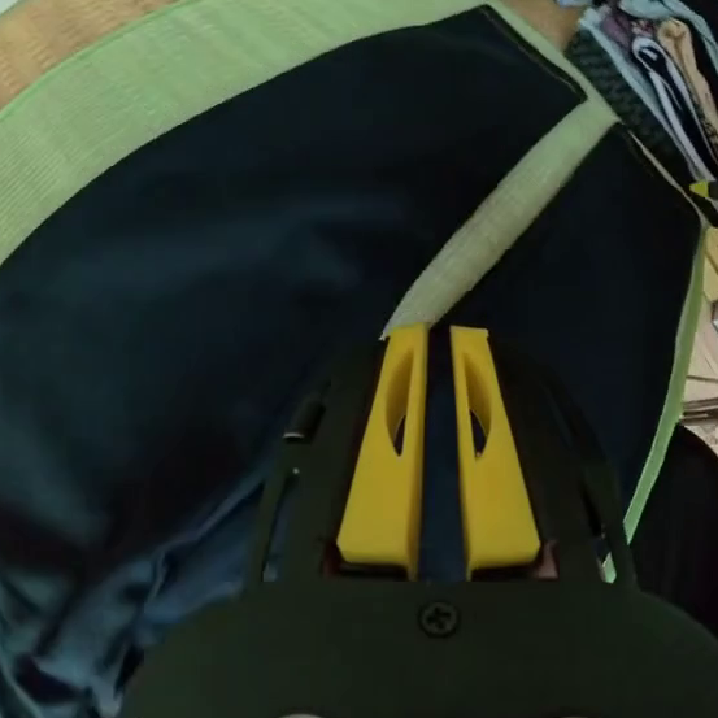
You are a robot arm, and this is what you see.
Checking the spot at pixel (199, 522) against the spot at pixel (431, 301), the one with less depth is the spot at pixel (199, 522).
Between the spot at pixel (558, 149) and the spot at pixel (553, 284), the object deeper in the scene is the spot at pixel (558, 149).
The spot at pixel (431, 301) and the spot at pixel (558, 149) are 30.2 cm apart.
